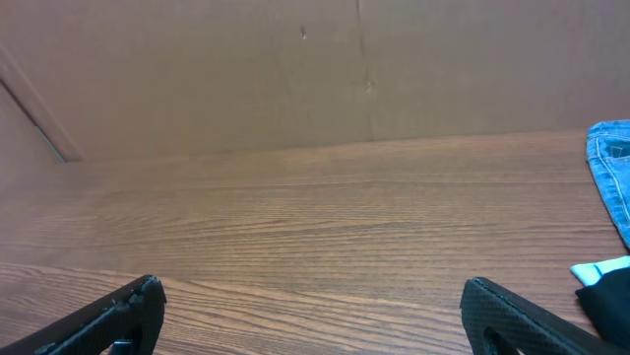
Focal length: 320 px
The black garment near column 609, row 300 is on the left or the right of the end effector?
right
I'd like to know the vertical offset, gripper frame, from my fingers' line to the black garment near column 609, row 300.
10.9 cm down
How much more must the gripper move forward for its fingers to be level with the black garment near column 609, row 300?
10.5 cm
